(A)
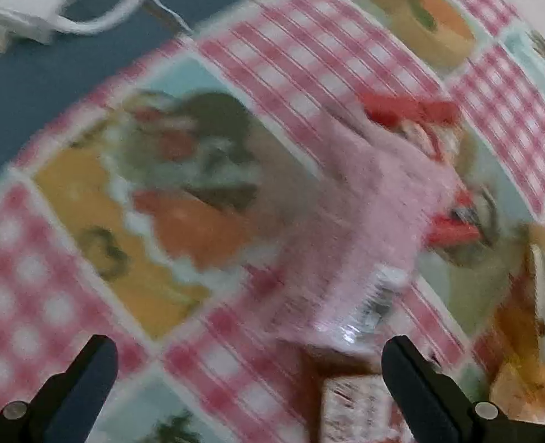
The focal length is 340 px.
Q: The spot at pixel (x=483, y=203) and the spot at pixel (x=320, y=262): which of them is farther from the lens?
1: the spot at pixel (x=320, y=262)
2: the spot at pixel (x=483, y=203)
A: 2
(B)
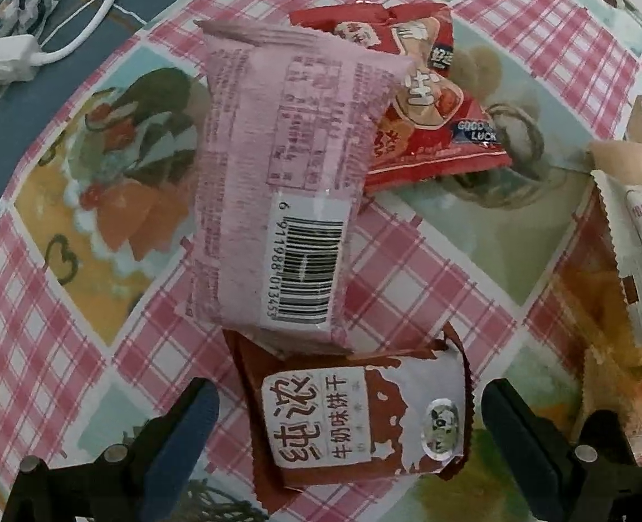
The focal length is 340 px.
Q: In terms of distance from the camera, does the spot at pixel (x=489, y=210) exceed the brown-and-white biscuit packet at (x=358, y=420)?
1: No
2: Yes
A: 2
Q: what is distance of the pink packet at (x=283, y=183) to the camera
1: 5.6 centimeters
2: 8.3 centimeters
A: 2
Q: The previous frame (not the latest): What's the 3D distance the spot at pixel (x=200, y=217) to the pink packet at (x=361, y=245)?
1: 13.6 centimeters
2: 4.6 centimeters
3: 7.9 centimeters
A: 3
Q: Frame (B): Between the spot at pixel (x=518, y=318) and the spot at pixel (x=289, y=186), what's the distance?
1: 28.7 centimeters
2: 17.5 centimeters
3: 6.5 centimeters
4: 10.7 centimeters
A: 4
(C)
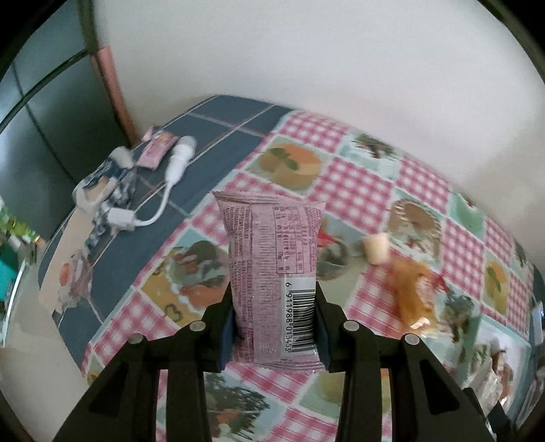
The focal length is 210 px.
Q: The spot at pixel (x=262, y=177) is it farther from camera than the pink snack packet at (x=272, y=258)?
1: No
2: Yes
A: 2
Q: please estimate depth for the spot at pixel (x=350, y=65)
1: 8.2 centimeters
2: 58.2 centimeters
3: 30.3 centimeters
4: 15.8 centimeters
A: 3
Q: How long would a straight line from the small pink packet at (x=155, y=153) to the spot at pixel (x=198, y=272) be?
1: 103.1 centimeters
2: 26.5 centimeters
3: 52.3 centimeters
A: 2
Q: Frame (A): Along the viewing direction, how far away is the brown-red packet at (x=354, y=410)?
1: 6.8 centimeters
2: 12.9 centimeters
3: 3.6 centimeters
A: 2
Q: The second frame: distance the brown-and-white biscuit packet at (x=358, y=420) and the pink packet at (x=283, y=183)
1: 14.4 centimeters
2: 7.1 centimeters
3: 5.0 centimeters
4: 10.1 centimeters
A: 2
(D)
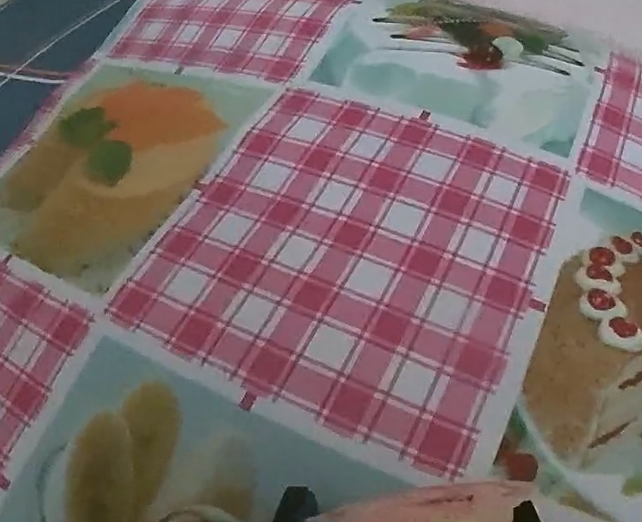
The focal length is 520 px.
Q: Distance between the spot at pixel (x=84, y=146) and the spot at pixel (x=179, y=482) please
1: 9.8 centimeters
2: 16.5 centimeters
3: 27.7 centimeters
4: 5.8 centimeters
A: 2
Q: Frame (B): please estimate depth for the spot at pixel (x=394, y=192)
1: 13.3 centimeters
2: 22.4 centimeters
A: 1
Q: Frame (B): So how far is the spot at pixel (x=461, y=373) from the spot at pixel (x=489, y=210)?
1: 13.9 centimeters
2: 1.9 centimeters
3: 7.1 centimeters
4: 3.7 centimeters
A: 3
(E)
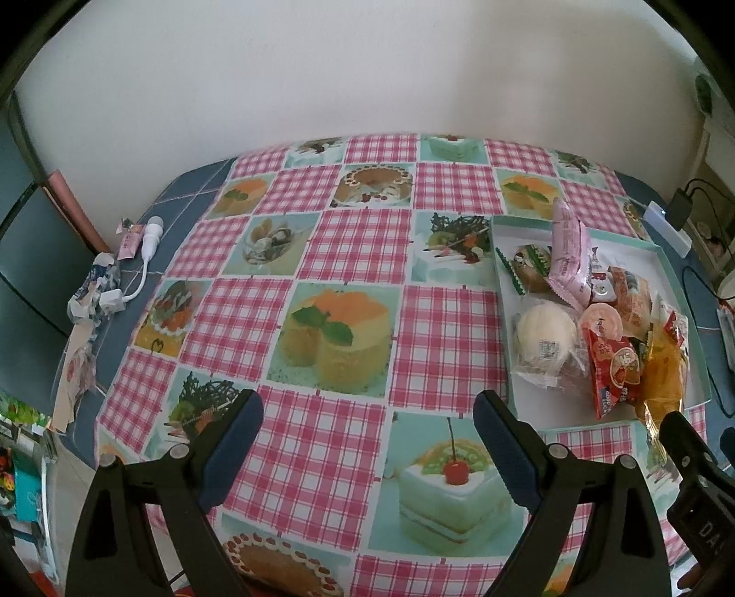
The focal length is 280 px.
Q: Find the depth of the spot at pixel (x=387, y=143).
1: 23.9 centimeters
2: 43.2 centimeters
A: 2
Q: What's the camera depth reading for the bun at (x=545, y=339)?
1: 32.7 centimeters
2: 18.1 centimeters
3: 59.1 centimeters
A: 2
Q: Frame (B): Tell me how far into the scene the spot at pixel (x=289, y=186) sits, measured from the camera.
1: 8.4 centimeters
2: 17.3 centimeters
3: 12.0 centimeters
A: 1
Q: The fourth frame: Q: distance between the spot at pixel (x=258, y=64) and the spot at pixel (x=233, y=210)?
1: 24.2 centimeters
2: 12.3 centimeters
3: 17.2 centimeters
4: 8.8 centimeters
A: 4
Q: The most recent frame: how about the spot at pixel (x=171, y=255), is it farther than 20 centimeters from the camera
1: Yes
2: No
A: 1
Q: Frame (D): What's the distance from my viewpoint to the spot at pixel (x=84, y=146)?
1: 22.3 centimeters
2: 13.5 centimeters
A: 1
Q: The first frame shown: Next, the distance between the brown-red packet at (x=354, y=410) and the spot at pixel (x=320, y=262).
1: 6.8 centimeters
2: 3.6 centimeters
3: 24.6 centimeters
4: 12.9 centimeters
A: 1
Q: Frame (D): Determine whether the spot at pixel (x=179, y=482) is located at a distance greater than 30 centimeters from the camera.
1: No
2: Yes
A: 1
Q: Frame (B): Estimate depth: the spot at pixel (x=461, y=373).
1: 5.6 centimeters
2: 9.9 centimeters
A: 2
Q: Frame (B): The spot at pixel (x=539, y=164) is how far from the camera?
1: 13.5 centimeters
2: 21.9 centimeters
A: 1
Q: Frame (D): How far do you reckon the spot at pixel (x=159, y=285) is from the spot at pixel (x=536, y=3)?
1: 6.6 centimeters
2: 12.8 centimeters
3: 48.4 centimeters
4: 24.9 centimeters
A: 4
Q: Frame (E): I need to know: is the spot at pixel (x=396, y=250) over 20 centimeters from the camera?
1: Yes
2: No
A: 1
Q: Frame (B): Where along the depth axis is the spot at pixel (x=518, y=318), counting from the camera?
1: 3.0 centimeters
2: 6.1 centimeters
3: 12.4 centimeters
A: 3
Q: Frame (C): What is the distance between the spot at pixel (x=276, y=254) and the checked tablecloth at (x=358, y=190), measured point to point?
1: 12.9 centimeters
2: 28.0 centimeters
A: 2
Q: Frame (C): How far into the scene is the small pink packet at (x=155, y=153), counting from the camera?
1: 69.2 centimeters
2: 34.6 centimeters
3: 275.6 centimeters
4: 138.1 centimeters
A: 2
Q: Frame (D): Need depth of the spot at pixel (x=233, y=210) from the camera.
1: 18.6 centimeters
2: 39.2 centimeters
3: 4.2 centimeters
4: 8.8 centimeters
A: 1
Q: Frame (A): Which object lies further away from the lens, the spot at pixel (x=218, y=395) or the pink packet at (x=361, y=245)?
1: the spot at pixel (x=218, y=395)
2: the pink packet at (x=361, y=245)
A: 1
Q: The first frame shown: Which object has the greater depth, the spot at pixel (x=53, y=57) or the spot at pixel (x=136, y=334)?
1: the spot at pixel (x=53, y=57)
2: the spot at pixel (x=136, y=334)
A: 1
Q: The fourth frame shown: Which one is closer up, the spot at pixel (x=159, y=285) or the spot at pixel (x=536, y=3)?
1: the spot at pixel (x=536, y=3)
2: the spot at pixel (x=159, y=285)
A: 2
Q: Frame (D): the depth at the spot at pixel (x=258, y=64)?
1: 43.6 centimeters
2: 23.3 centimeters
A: 2
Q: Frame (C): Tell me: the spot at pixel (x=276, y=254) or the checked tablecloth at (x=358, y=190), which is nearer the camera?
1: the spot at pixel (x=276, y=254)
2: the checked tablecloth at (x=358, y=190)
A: 1
